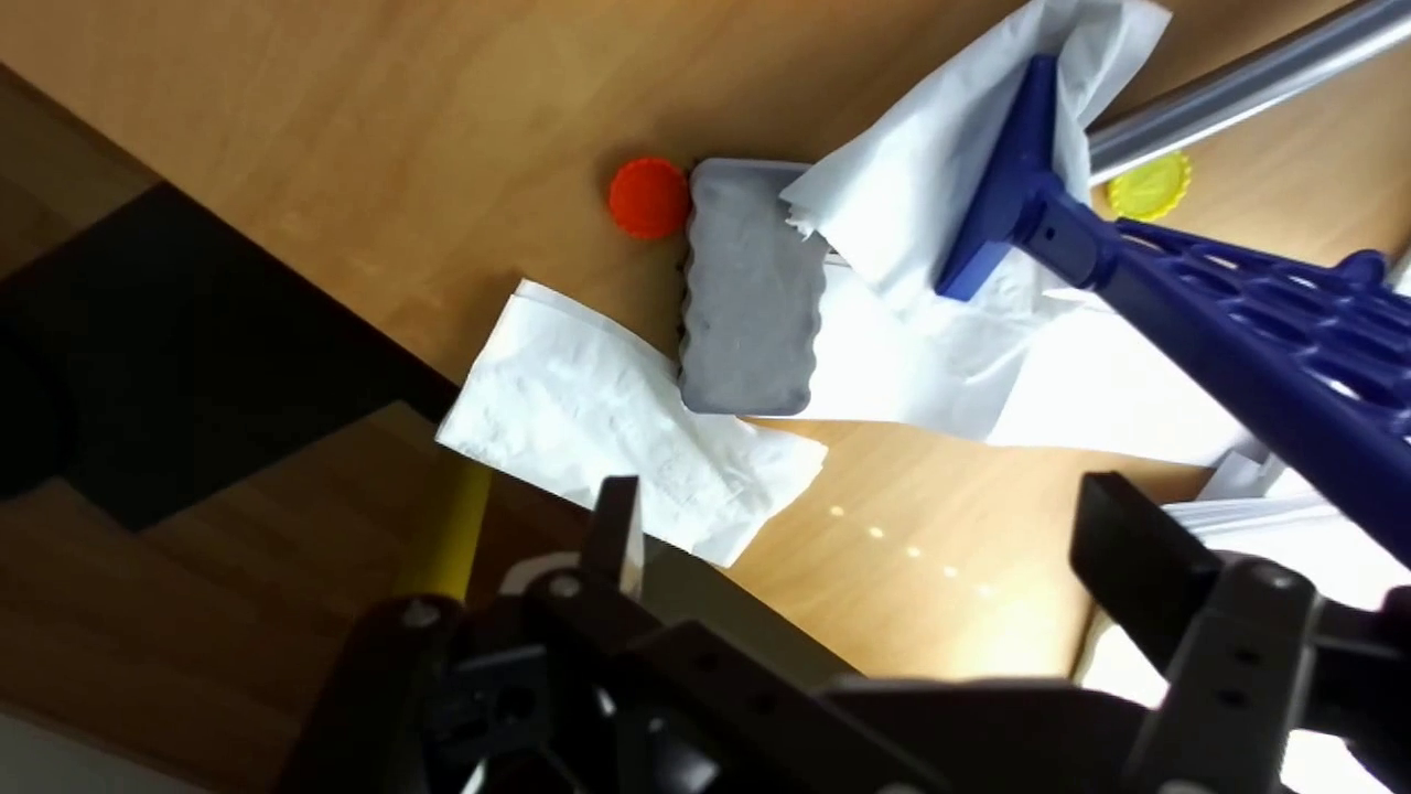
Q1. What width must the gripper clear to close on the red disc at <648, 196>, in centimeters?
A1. 3 cm

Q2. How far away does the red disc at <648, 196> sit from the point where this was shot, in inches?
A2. 12 in

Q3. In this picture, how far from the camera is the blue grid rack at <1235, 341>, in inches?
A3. 8 in

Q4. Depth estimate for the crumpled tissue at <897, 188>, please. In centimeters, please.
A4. 31 cm

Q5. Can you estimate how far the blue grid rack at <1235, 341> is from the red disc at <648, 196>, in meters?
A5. 0.20 m

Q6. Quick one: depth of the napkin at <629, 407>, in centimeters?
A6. 37 cm

